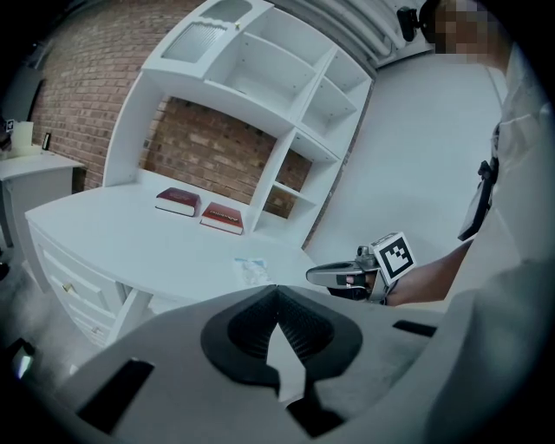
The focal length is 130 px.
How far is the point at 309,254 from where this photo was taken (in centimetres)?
107.7

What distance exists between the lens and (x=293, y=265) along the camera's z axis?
47.5 cm

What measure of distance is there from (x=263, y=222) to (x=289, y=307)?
0.71 meters

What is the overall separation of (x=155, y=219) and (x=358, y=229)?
3.308ft

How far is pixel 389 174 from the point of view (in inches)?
24.80

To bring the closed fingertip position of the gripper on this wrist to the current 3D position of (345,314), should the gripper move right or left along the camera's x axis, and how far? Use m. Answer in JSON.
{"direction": "right", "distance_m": 0.029}

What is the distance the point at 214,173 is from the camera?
0.71m

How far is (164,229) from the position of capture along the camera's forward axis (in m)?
0.32

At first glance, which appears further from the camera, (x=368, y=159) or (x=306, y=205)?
(x=368, y=159)

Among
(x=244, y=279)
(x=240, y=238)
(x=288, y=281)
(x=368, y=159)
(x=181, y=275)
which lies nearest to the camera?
(x=181, y=275)

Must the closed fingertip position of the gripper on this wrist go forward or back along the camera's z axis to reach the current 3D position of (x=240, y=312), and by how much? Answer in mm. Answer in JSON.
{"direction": "back", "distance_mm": 49}

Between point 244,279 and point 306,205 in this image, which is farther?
point 306,205

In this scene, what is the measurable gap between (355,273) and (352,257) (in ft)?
2.13

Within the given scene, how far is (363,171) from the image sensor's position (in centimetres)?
80.7

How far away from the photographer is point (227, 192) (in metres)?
0.77

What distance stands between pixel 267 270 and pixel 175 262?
0.818ft

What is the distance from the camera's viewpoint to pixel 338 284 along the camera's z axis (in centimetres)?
20.7

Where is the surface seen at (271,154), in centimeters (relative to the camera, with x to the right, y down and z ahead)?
(-2.6, -35.0, 64.0)

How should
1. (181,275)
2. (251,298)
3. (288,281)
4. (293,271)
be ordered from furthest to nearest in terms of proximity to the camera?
(293,271)
(288,281)
(181,275)
(251,298)

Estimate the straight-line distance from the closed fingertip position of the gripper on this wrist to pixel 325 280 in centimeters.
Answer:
14.1

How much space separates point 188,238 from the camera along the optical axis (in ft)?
1.13

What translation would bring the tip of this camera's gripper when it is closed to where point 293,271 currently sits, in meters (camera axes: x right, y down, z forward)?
(0.050, 0.121, 0.326)

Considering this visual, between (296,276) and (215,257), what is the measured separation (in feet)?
0.85

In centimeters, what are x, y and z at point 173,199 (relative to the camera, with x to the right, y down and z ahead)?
(-41.6, -9.1, 44.0)

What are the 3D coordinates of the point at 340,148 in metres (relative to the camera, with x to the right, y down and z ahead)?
(0.332, -0.383, 0.596)

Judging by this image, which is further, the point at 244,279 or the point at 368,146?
the point at 368,146

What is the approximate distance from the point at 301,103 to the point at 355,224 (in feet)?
2.47
